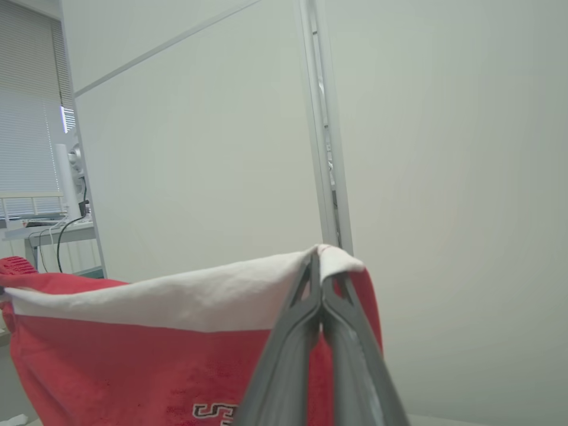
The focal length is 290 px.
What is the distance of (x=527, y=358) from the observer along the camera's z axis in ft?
1.413

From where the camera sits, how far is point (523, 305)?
0.431 m

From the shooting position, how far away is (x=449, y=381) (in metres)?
0.496

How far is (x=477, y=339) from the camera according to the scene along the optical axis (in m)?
0.468

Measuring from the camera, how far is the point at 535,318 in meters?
0.423

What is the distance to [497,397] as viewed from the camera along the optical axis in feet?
1.495

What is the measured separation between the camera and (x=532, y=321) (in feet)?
1.395

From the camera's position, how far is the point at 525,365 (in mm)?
433

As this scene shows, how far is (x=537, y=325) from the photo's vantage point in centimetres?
42.1
